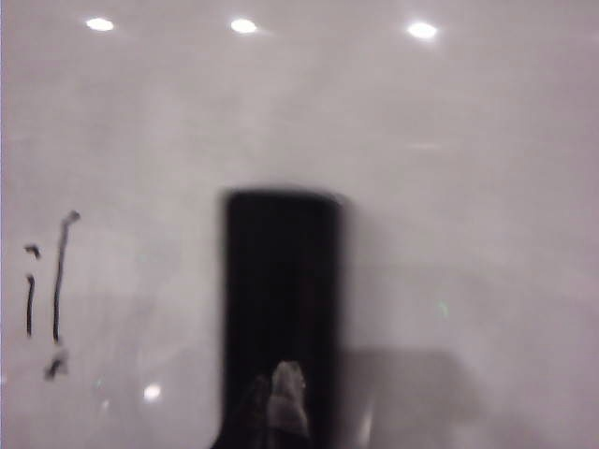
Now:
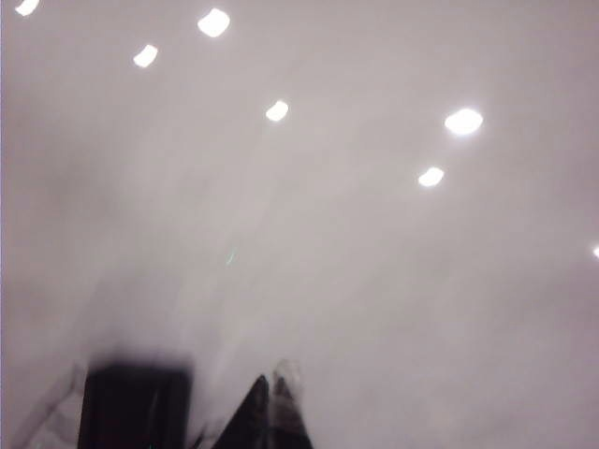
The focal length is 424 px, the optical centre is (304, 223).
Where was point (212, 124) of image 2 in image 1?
out of view
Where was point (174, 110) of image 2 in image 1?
out of view
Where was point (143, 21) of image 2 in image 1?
out of view
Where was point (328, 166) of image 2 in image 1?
out of view
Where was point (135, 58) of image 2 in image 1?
out of view
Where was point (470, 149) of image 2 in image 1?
out of view
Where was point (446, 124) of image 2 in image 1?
out of view
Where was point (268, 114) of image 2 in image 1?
out of view
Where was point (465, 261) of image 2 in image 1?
out of view
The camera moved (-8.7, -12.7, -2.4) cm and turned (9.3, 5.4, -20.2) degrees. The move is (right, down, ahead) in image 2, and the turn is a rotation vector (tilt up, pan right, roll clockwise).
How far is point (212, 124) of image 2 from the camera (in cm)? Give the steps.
Same point in image 1: out of view, so can't triangulate
Depth: about 22.4 cm
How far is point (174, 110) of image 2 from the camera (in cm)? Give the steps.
Same point in image 1: out of view, so can't triangulate
Depth: about 22.6 cm
